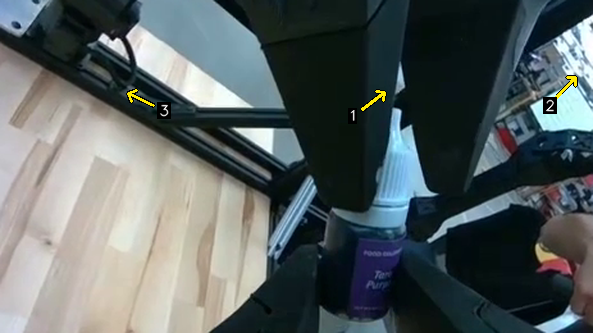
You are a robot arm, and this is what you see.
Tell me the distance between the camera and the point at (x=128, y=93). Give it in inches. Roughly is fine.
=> 22 in.
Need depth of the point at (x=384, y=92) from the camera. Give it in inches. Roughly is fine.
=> 3 in.
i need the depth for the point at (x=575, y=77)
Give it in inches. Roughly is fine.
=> 153 in.
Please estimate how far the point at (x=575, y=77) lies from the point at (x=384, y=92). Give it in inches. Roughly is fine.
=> 187 in.
